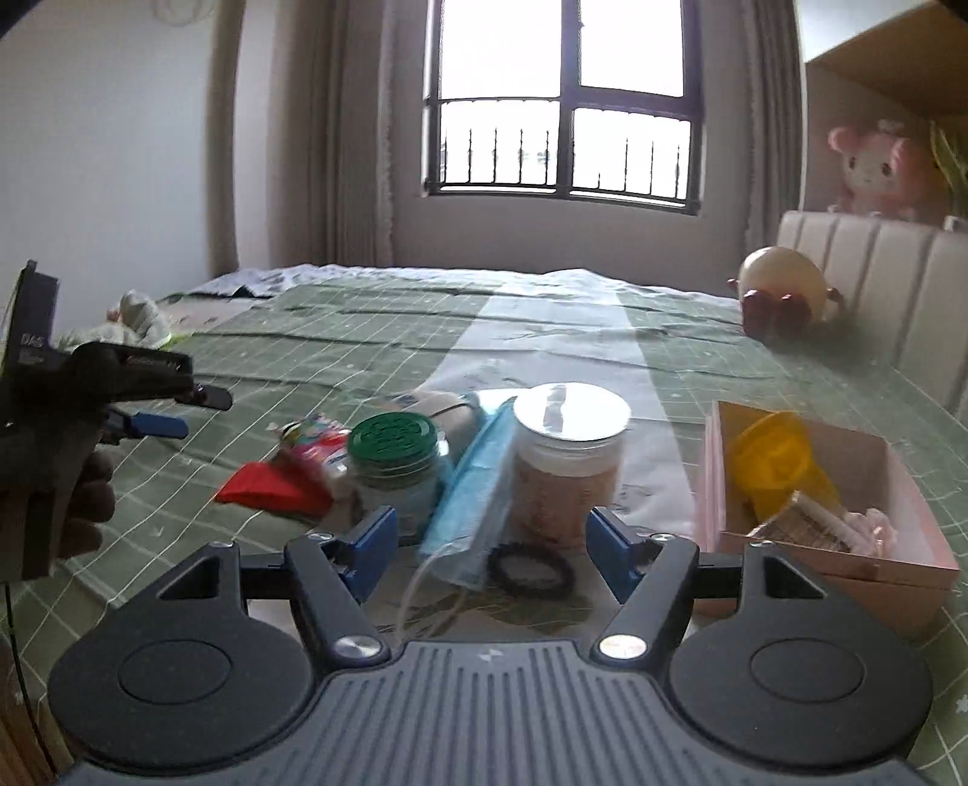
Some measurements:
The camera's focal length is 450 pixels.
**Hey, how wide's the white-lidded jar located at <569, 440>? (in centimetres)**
6.8 cm

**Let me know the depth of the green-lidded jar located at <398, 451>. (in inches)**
11.0 in

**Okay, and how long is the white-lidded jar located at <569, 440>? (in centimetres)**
10.9 cm

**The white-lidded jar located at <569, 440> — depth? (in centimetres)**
25.9 cm

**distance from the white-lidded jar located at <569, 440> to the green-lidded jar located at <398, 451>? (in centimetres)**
10.6 cm

